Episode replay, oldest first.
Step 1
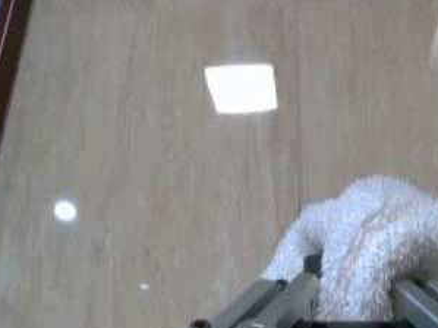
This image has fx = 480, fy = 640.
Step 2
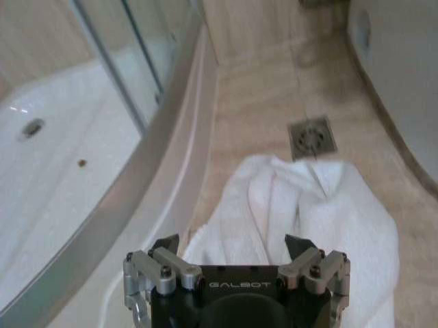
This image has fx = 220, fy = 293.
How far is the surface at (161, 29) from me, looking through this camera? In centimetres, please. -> 48.9 cm
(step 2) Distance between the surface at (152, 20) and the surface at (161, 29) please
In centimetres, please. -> 3.3 cm
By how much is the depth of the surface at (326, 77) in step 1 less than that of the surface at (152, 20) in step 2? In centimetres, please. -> 8.1 cm
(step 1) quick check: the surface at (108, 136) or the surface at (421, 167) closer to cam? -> The surface at (421, 167)
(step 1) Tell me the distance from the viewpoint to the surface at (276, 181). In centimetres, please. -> 35.5 cm
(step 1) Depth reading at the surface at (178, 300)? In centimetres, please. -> 34.1 cm
